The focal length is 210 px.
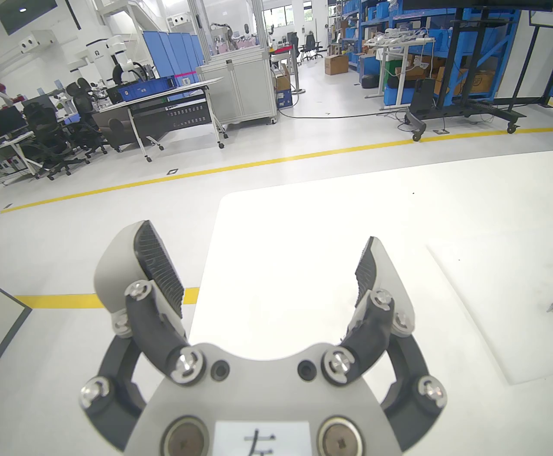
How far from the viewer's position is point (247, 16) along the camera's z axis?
2348 millimetres

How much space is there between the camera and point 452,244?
0.32m

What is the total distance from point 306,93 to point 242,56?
1683mm

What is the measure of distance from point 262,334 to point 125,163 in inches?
134.98

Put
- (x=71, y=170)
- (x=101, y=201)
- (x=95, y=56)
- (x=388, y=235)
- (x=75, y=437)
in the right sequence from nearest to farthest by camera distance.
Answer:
(x=388, y=235)
(x=75, y=437)
(x=101, y=201)
(x=95, y=56)
(x=71, y=170)

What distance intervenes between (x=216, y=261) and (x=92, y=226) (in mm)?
2143

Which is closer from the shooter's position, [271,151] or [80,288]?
[80,288]

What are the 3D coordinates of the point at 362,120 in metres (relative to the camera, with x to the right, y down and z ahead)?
(1.126, -1.294, 2.426)

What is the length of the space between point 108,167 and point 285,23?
6.05 metres

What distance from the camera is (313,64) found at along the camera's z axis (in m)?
5.72

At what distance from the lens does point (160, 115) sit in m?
2.55

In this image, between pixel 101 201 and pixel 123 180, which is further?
pixel 123 180

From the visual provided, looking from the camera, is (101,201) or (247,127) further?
(247,127)

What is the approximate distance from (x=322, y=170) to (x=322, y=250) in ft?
5.29

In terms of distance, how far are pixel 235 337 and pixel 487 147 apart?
2495 mm

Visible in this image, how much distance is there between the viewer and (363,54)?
374.4 centimetres

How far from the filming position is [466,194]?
1.256 ft

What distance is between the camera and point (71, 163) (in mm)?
3306

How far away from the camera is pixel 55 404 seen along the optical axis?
82.5 centimetres

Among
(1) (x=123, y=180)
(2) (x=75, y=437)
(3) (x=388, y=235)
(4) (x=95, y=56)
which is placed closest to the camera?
(3) (x=388, y=235)

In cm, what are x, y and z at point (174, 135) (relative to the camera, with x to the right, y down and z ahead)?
(-153.3, -151.9, 332.2)

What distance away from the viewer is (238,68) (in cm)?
251.8

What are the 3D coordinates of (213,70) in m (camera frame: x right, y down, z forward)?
(-0.695, -2.004, 2.531)
